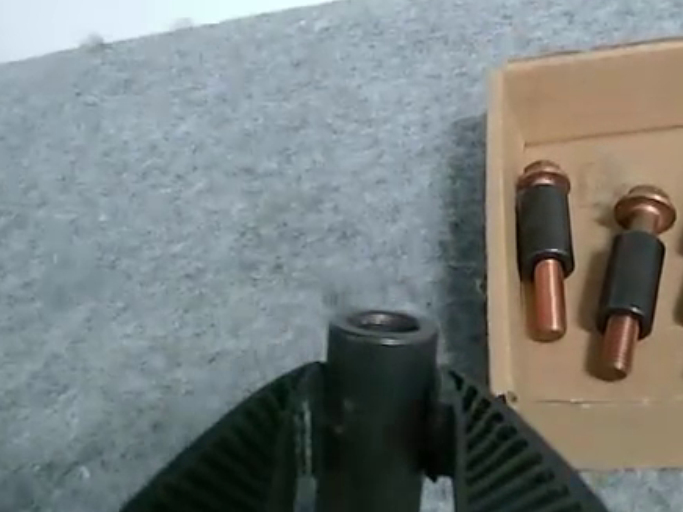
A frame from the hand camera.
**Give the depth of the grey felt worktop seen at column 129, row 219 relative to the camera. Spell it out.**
three hundred thirty-four millimetres

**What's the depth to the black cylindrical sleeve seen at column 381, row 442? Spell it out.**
one hundred twenty-two millimetres

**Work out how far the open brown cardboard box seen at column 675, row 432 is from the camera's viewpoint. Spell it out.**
one hundred seventy-one millimetres

